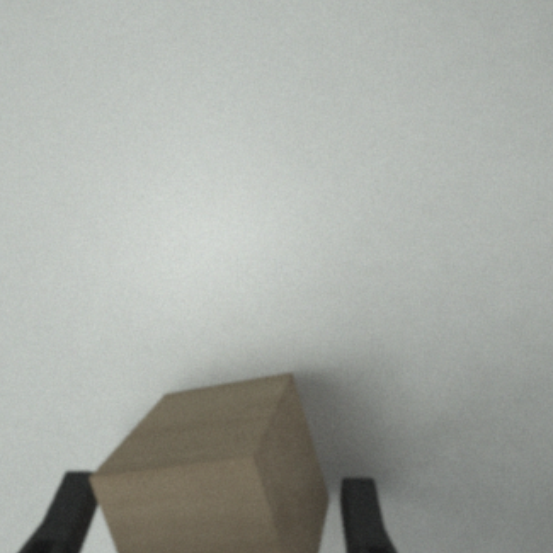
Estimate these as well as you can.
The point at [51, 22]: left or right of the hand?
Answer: left
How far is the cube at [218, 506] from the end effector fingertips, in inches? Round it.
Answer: 1
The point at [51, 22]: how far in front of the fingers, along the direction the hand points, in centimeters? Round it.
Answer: 4
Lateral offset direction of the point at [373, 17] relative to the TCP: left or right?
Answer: right
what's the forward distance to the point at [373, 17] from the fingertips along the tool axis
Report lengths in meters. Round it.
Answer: 0.02
